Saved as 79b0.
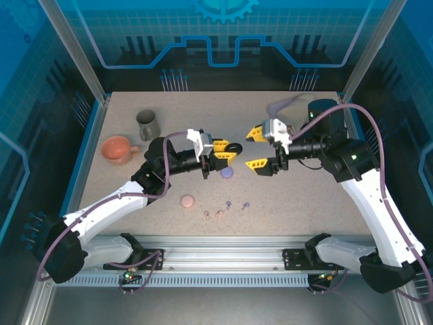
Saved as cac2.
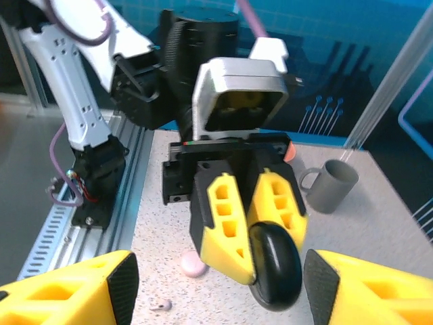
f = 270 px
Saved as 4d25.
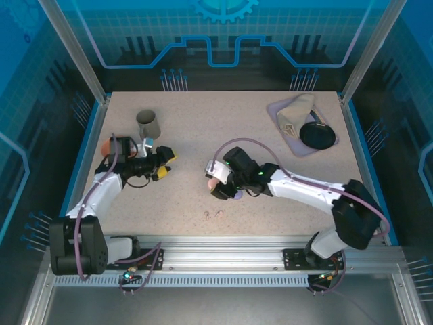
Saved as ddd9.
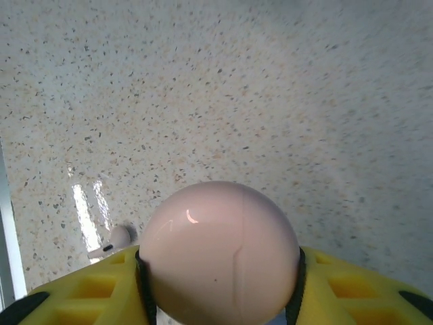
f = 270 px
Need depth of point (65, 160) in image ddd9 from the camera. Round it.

About 8 inches.

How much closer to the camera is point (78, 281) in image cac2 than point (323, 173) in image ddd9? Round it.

5 inches.

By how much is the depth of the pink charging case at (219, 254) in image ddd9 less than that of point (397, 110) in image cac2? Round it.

28 inches.

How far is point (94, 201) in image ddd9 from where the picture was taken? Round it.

About 8 inches.

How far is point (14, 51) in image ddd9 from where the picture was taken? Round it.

About 9 inches.

